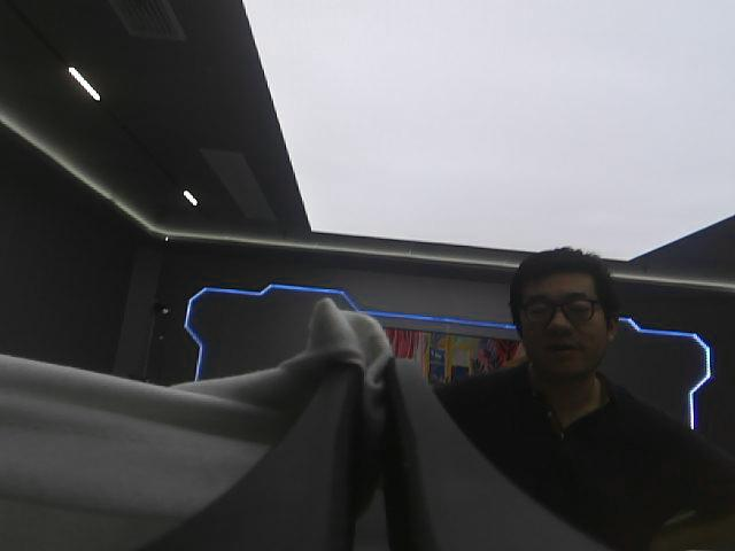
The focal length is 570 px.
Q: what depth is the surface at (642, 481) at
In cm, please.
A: 84.2
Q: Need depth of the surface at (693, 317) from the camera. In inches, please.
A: 118.5
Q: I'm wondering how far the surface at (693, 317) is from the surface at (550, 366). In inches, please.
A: 100.1
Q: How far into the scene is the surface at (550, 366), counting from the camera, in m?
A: 0.909
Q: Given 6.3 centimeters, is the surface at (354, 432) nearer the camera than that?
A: nope
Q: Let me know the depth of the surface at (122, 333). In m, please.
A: 3.312
